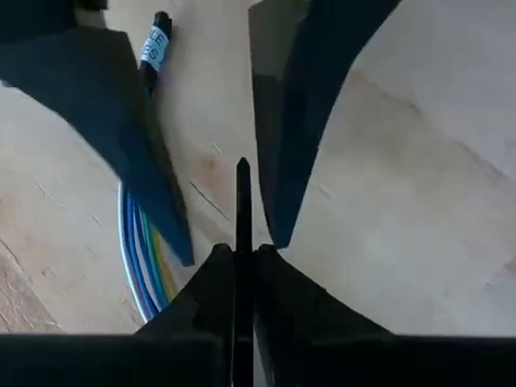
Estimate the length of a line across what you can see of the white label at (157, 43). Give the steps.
Actual size ≈ 1.6 cm
Endpoints: (149, 63), (162, 32)
Apparent size = √((162 - 149)² + (63 - 32)²) = 34 px
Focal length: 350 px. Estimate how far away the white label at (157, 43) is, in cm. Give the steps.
Distance = focal length · actual size / apparent size = 350 · 1.6 / 34 = 16.5 cm
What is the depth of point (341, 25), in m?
0.07
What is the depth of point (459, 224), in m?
0.13
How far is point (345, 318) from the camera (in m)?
0.06
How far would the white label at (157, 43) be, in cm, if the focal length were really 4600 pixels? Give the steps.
Distance = focal length · actual size / apparent size = 4600 · 1.6 / 34 = 216.5 cm
